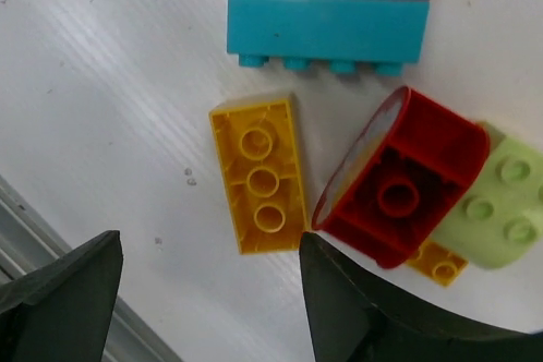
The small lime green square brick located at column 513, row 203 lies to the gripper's right.
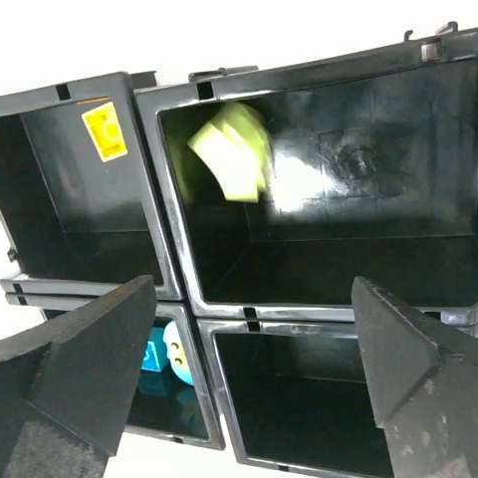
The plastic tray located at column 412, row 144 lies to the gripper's right.
